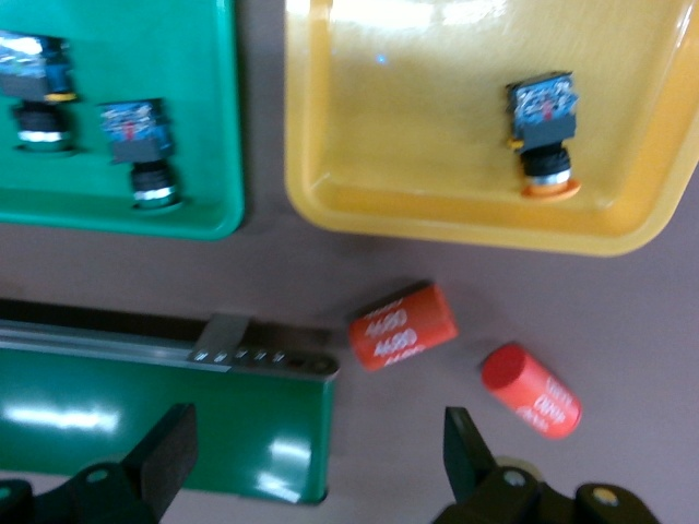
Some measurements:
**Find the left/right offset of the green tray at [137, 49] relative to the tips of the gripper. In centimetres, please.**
13.3 centimetres left

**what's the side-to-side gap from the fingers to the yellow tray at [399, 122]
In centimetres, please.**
4.5 centimetres right

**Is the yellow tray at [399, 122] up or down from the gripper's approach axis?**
up

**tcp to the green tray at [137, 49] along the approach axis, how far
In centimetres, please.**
~14.3 centimetres

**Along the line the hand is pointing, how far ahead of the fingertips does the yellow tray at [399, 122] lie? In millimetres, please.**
~148 millimetres

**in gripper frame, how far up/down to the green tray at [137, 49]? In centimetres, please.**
18.9 centimetres up

